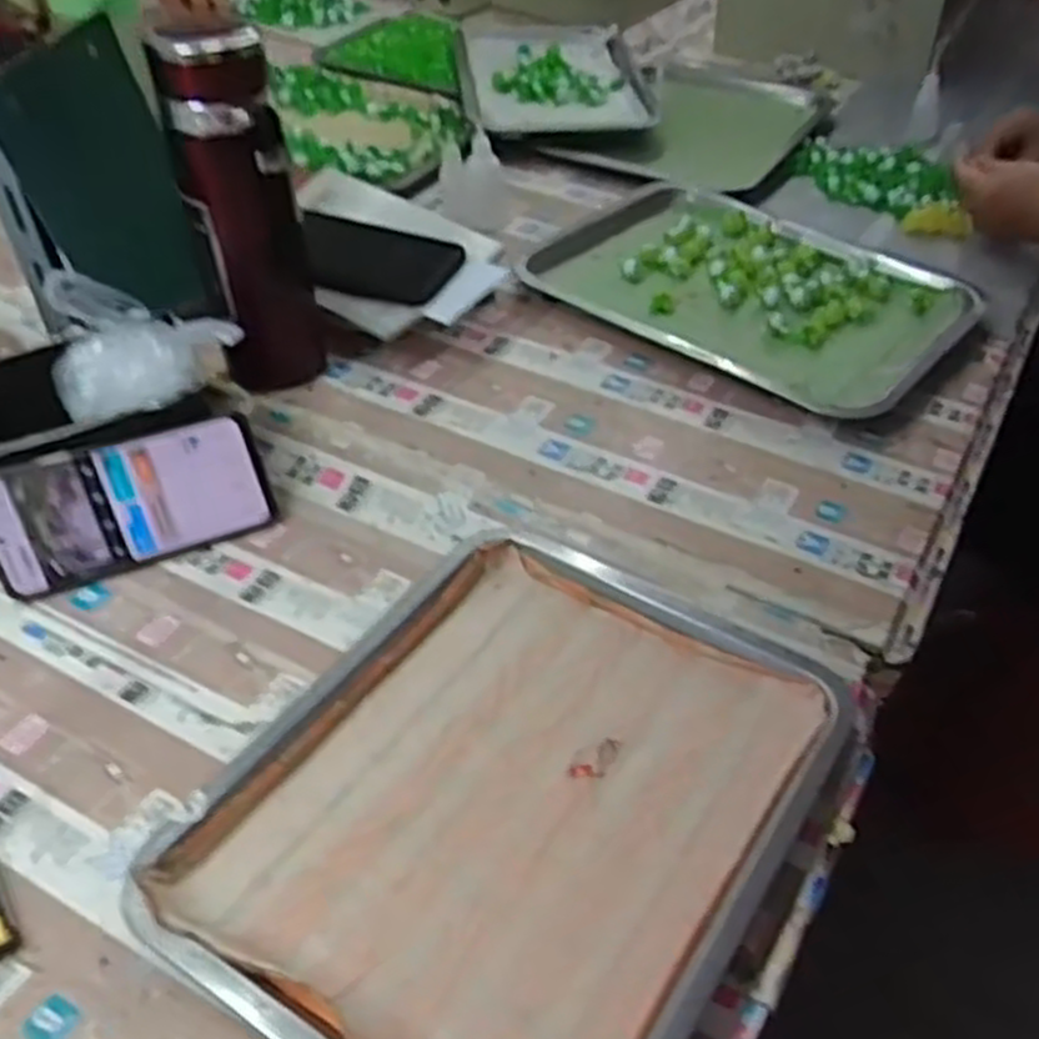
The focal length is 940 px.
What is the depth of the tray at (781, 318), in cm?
80.5
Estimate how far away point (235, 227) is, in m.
0.591
